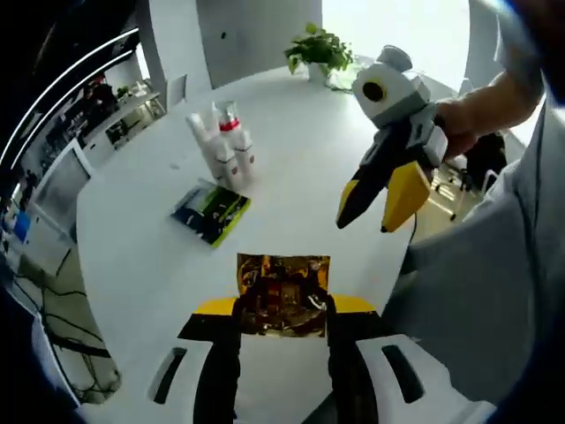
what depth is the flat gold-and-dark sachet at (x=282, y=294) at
11.6 centimeters
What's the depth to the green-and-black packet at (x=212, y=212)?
34.2 centimeters
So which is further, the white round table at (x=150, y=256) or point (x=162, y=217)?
point (x=162, y=217)
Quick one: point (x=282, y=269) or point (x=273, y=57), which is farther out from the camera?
point (x=273, y=57)
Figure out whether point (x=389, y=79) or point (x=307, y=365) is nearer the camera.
point (x=389, y=79)
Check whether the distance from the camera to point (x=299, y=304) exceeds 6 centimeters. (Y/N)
Y
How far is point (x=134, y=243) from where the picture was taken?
31.2 centimeters
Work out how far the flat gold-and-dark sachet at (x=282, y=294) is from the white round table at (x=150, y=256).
32.1 centimeters
